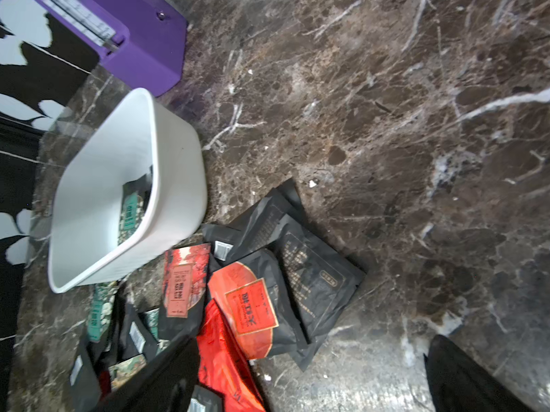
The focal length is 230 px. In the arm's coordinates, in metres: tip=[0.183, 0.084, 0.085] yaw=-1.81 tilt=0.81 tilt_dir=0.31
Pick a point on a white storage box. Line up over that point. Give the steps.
White storage box: pixel (143, 138)
Where the gripper would land: (364, 310)
Error right in the image ≈ -0.259 m
Error up in the image ≈ 0.170 m
Image right, in the arm's axes = (cos(yaw), sin(yaw)) = (cos(-1.81), sin(-1.81)) = (-0.237, -0.972)
Image up, in the arm's axes = (-sin(yaw), cos(yaw)) = (0.972, -0.237)
Move = error right · image right + error up · image up = -0.259 · (-0.237, -0.972) + 0.170 · (0.972, -0.237) = (0.227, 0.211) m
New position = tip + move = (0.183, 0.084) + (0.227, 0.211) = (0.410, 0.295) m
Length of the move = √(0.227² + 0.211²) = 0.310 m
Already lined up (within 0.02 m)? 0.310 ≥ 0.02, so no
